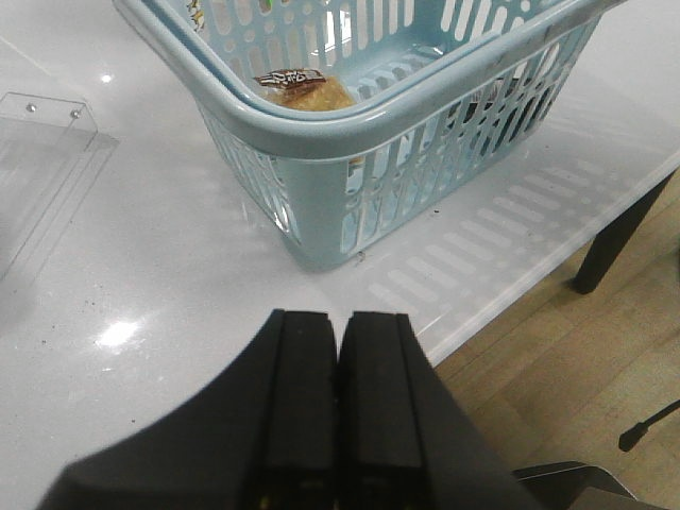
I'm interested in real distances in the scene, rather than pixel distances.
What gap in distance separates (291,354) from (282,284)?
1.002ft

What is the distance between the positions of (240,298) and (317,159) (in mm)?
182

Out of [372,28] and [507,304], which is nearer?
[507,304]

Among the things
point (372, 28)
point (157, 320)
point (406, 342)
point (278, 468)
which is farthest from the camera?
point (372, 28)

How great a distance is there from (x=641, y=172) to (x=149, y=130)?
1.452 ft

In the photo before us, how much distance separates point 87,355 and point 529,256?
336mm

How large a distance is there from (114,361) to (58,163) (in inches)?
8.14

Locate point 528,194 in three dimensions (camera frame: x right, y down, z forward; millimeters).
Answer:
(159, -31, 442)

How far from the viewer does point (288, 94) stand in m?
0.428

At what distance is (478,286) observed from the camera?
1.299ft

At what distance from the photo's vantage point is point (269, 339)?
100 millimetres

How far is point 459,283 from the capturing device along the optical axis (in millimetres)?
398

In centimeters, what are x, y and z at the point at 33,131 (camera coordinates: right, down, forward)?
(-28.8, -9.4, 49.3)

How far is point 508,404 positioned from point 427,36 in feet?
2.899

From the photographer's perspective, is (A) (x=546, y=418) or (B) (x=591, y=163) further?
(A) (x=546, y=418)

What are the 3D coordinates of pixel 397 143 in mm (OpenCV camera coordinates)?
(33, -51, 301)

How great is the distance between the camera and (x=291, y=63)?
466mm

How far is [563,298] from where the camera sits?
128.1 cm

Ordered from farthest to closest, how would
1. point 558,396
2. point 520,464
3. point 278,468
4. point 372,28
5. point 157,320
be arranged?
point 558,396
point 520,464
point 372,28
point 157,320
point 278,468

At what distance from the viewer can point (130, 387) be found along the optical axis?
0.357 m

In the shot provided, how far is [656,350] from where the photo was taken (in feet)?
3.949

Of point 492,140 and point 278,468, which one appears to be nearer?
point 278,468

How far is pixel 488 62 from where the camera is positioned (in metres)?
0.262
